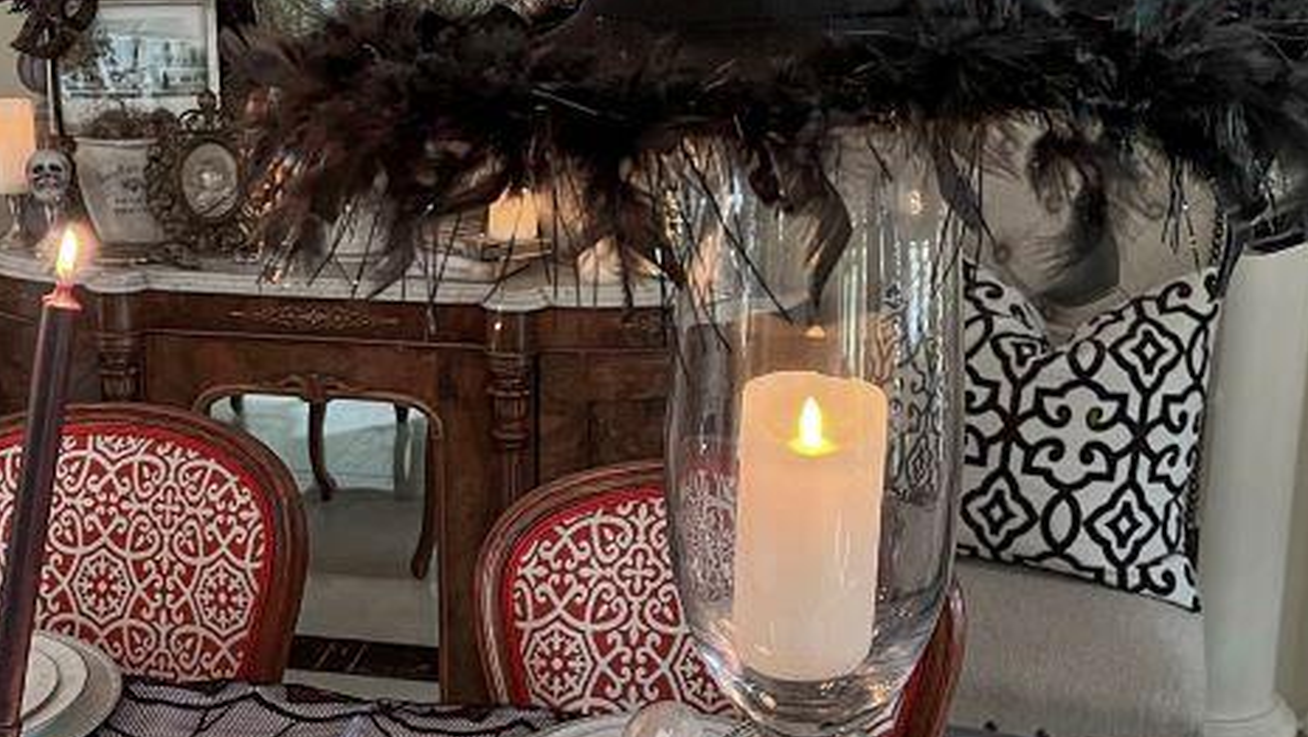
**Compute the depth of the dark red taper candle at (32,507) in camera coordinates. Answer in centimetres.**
100.2 cm.

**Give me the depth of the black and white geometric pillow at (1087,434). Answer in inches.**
97.6 in.

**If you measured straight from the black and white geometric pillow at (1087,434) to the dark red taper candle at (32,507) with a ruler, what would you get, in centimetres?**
176.5 cm.

